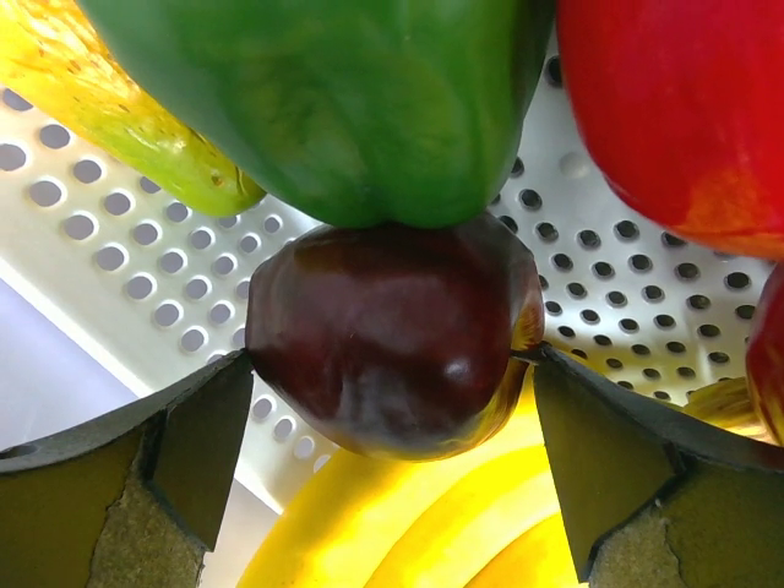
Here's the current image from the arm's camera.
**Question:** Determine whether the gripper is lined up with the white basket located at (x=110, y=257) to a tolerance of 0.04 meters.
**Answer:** no

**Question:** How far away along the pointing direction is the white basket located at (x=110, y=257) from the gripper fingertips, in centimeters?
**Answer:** 1.9 centimeters

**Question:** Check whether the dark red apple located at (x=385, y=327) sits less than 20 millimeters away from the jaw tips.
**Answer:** no

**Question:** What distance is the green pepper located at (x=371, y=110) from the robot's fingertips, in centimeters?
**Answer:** 9.0 centimeters

